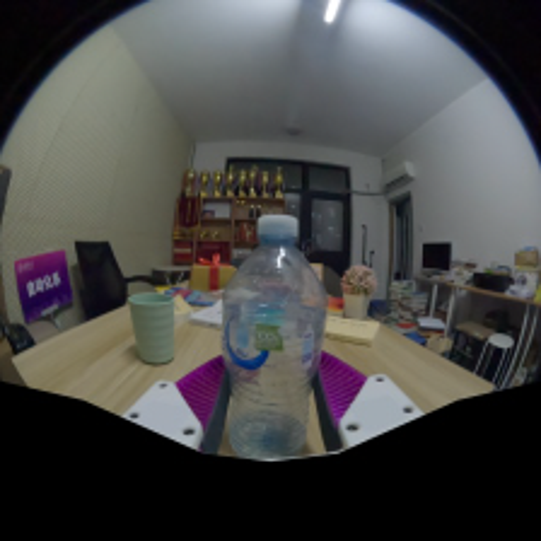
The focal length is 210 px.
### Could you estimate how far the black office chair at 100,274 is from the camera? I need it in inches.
47.2 in

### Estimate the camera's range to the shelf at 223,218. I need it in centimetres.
337.8 cm

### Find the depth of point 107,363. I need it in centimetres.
24.6 cm

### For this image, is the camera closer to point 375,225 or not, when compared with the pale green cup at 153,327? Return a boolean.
false

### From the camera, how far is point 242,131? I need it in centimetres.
310.3 cm

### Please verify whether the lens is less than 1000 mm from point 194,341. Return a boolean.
true

